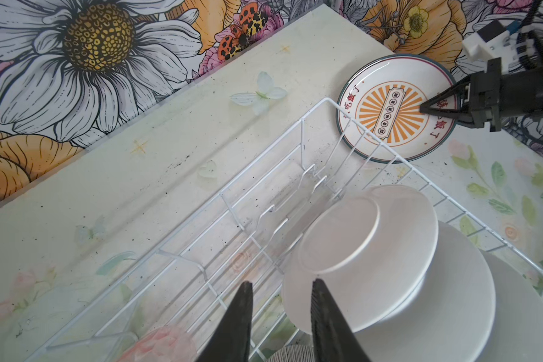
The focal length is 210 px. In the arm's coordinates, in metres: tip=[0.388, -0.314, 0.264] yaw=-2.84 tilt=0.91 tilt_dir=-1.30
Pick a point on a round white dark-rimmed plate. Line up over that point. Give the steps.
Round white dark-rimmed plate: pixel (384, 94)
Spot straight below the gripper: (274, 286)
Offset right in the image ≈ 0.214 m
Offset up in the image ≈ 0.318 m
Image right, in the arm's axes = (cos(yaw), sin(yaw)) = (cos(-2.84), sin(-2.84)) = (-0.955, -0.297)
Image up, in the arm's axes = (-sin(yaw), cos(yaw)) = (0.297, -0.955)
Move = offset right × image right + offset up × image up = 0.214 × (-0.955, -0.297) + 0.318 × (0.297, -0.955) = (-0.110, -0.367) m
Target = tip + move = (0.388, -0.314) + (-0.110, -0.367) = (0.278, -0.681) m
Length of the move = √((-0.110)² + (-0.367)²) = 0.383 m
Lined up before the move (within 0.02 m)? 0.383 ≥ 0.02, so no
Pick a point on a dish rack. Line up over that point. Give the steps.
Dish rack: pixel (231, 244)
Spot straight below the gripper: (274, 286)
Offset right in the image ≈ -0.070 m
Offset up in the image ≈ 0.055 m
Image right, in the arm's axes = (cos(yaw), sin(yaw)) = (cos(-2.84), sin(-2.84)) = (-0.955, -0.297)
Image up, in the arm's axes = (-sin(yaw), cos(yaw)) = (0.297, -0.955)
Move = offset right × image right + offset up × image up = -0.070 × (-0.955, -0.297) + 0.055 × (0.297, -0.955) = (0.083, -0.032) m
Target = tip + move = (0.388, -0.314) + (0.083, -0.032) = (0.471, -0.346) m
Length of the move = √(0.083² + (-0.032)²) = 0.089 m
Lined up before the move (within 0.02 m)? 0.089 ≥ 0.02, so no
